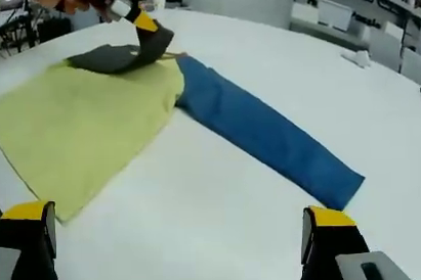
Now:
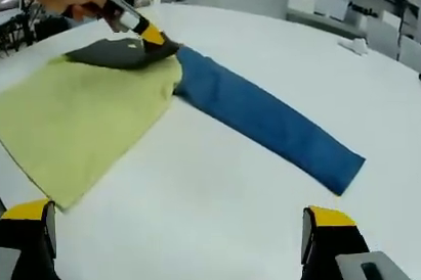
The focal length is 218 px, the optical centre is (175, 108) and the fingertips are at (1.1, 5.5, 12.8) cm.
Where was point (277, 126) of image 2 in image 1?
[278, 142]
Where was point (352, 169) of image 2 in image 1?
[351, 187]
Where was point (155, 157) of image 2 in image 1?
[155, 172]
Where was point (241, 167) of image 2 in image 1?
[241, 184]
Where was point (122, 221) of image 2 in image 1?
[121, 235]
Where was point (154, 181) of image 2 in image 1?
[153, 196]
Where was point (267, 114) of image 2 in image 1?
[269, 130]
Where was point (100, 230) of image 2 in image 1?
[99, 243]
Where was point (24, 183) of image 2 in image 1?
[23, 193]
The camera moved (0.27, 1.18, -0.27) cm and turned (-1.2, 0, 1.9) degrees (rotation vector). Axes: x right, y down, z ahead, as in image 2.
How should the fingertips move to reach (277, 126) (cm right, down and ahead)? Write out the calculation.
Same point in image 1: (278, 142)
Lens distortion: too large to triangulate
Depth ~ 27.6 cm
Right of the camera ~ 14.1 cm
Down from the camera ~ 2.5 cm
Offset = (right, down, depth) - fingertips = (14.1, 2.5, 27.6) - (1.1, 5.5, 12.8) = (13.0, -3.0, 14.8) cm
Is that point where the fingertips would close? no
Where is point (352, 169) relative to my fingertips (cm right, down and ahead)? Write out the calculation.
Same point in image 1: (351, 187)
Lens distortion: too large to triangulate
Depth ~ 19.8 cm
Right of the camera ~ 22.4 cm
Down from the camera ~ 7.7 cm
Offset = (right, down, depth) - fingertips = (22.4, 7.7, 19.8) - (1.1, 5.5, 12.8) = (21.3, 2.2, 7.0) cm
Is that point where the fingertips would close? no
